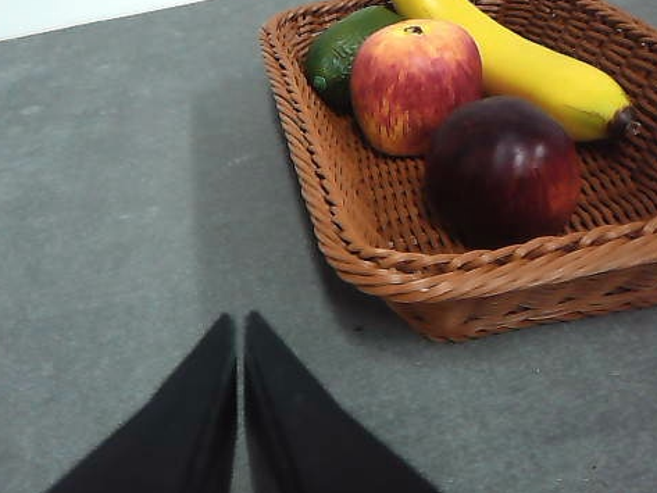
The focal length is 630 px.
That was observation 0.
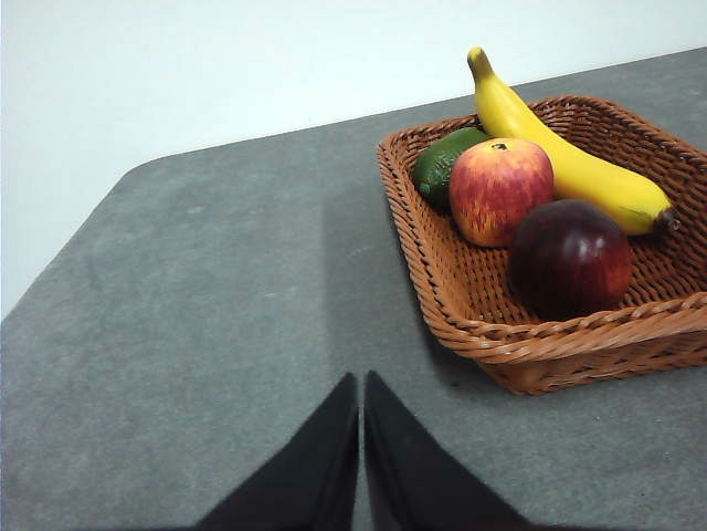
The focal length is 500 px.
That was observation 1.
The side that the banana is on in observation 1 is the right.
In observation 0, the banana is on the right.
